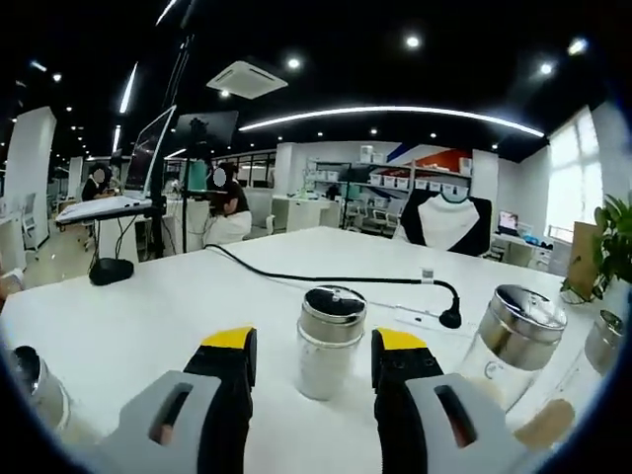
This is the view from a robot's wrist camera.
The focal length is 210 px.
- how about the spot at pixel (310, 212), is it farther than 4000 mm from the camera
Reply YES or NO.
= NO
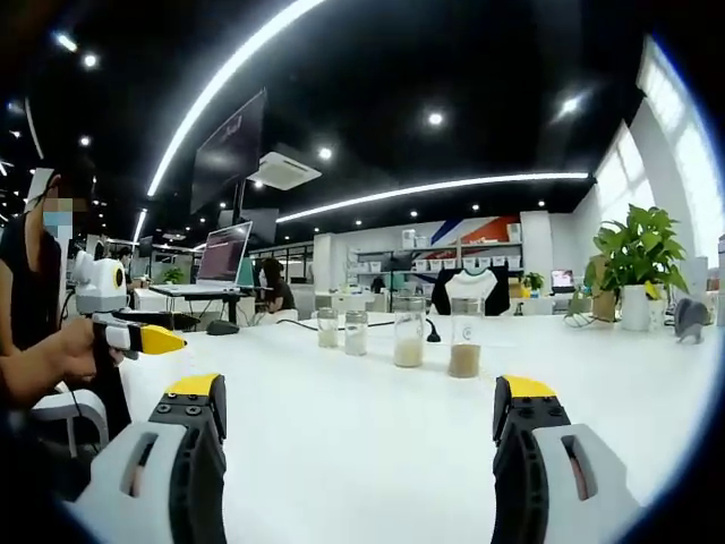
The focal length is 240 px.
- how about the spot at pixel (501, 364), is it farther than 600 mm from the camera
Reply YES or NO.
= NO
